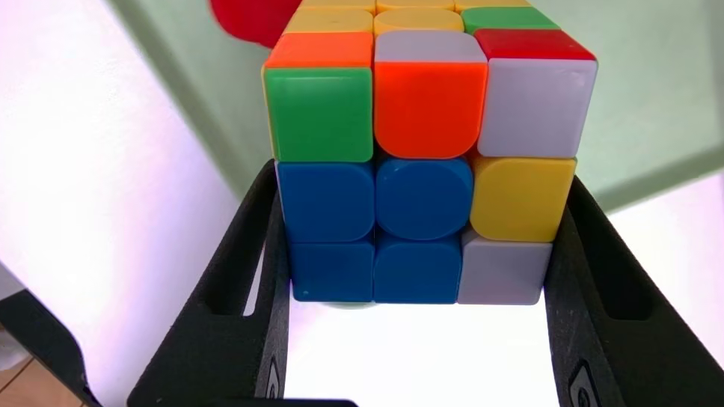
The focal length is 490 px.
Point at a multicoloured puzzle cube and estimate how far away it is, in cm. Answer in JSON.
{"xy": [444, 74], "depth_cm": 8.7}
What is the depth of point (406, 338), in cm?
29.2
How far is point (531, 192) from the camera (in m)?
0.100
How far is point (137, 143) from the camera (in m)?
0.229
